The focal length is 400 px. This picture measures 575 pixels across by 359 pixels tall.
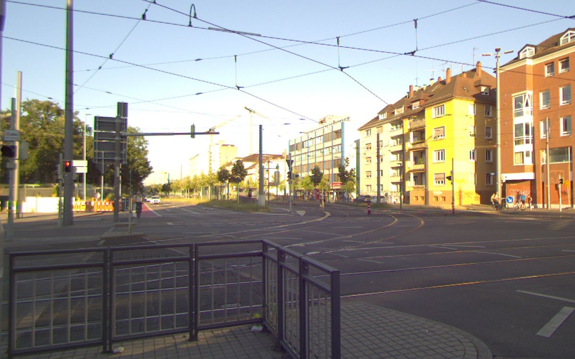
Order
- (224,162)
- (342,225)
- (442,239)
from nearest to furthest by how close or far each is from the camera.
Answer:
1. (442,239)
2. (342,225)
3. (224,162)

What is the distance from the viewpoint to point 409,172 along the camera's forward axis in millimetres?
64752

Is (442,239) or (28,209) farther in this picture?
(28,209)

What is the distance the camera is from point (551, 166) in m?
43.2

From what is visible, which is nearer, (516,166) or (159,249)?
(159,249)

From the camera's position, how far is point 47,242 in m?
12.5

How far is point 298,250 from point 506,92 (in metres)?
47.3

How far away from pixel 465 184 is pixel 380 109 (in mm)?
27136

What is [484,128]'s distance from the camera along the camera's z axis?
2289 inches

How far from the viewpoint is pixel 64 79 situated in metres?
22.9

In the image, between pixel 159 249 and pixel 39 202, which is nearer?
pixel 159 249

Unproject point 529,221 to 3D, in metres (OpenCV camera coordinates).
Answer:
(11.58, 1.95, 18.60)

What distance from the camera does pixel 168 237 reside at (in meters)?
14.1

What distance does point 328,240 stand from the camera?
12.5m

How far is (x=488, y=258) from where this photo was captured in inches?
353

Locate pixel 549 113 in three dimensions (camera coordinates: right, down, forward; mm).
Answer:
(29541, -7156, 43514)

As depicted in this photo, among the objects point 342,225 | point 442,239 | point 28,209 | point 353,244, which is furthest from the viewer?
point 28,209

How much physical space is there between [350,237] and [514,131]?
47136 mm

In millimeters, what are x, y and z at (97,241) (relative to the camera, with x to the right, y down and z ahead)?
(-5802, 1829, 12616)

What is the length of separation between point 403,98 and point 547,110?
3139 cm

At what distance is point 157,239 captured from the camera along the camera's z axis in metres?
13.0

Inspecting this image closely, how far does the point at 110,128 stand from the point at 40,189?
22128mm

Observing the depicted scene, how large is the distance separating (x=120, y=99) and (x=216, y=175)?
33.2 metres
